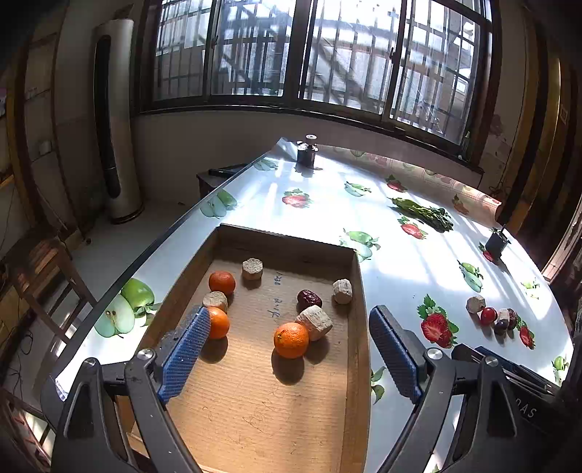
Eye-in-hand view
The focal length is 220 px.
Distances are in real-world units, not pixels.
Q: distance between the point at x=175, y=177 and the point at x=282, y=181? 144.0 cm
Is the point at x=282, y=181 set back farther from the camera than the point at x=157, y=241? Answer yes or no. Yes
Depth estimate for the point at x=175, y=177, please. 159.3 cm
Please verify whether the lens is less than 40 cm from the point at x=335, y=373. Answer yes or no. Yes
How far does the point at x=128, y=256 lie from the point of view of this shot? 126.3 cm
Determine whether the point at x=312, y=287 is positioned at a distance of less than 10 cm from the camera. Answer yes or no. No
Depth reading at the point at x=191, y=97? 130.2 cm
